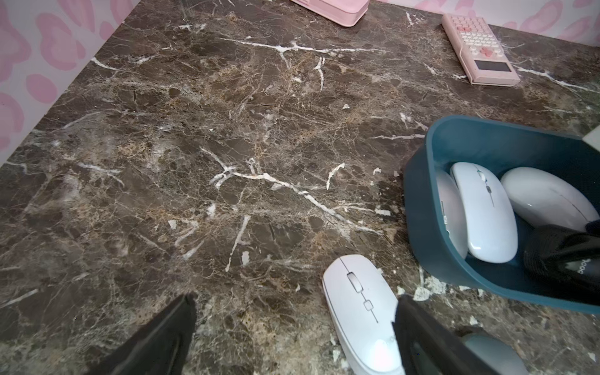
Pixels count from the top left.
the storage box near <503, 146> in-plane end effector correction ... 24.3 cm to the right, 1.8 cm up.
fingertip advance needed to reach the storage box near <503, 146> ... 17.4 cm.
the white mouse near <492, 242> along-axis offset from fingertips ... 9.9 cm.
